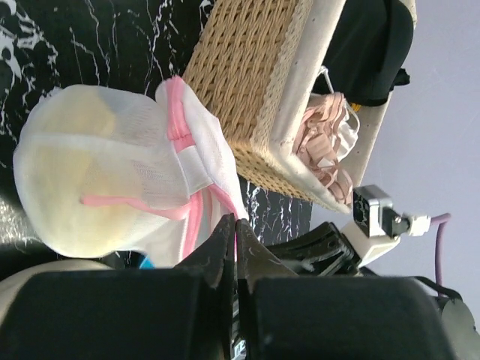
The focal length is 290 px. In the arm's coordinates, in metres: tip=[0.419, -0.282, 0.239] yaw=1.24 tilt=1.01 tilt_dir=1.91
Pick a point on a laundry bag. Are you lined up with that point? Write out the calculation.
Laundry bag: pixel (121, 170)
Where the gripper would land if lowered vertically: (176, 199)
Error right in the picture: about -0.009 m
Error up in the picture: about 0.012 m
Picture right, in the arm's axes = (cos(yaw), sin(yaw)) = (cos(1.24), sin(1.24)) = (0.325, 0.946)
Picture up, in the arm's axes = (-sin(yaw), cos(yaw)) = (-0.946, 0.325)
Move = error right * picture right + error up * picture up = -0.009 * (0.325, 0.946) + 0.012 * (-0.946, 0.325) = (-0.014, -0.005) m
Goal = tip + move = (0.419, -0.282) + (-0.014, -0.005) = (0.405, -0.287) m
Distance to move = sqrt((-0.014)^2 + (-0.005)^2) = 0.015 m
Lined up (within 0.02 m)? 0.015 < 0.02, so yes
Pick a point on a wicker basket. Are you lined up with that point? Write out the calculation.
Wicker basket: pixel (253, 67)
Where the gripper would land if lowered vertically: (176, 199)
Error right in the picture: about 0.160 m
Error up in the picture: about 0.087 m
Picture right, in the arm's axes = (cos(yaw), sin(yaw)) = (cos(1.24), sin(1.24)) = (0.325, 0.946)
Picture up, in the arm's axes = (-sin(yaw), cos(yaw)) = (-0.946, 0.325)
Move = error right * picture right + error up * picture up = 0.160 * (0.325, 0.946) + 0.087 * (-0.946, 0.325) = (-0.030, 0.180) m
Goal = tip + move = (0.419, -0.282) + (-0.030, 0.180) = (0.389, -0.102) m
Distance to move = sqrt((-0.030)^2 + 0.180^2) = 0.182 m
Lined up (within 0.02 m)? 0.182 >= 0.02, so no
